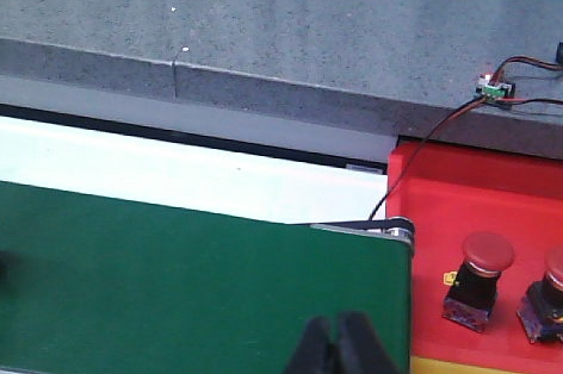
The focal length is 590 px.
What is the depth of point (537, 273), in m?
0.520
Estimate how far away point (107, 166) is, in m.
0.574
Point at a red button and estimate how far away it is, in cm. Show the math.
Position in the image: (489, 251)
Edge pixels: (463, 251), (513, 251)
Apparent size = 513 - 463 = 50 px
True size ~ 3.6 cm
Depth = focal length * true size / apparent size = 590 * 3.6 / 50 = 42.5 cm
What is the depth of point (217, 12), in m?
0.631
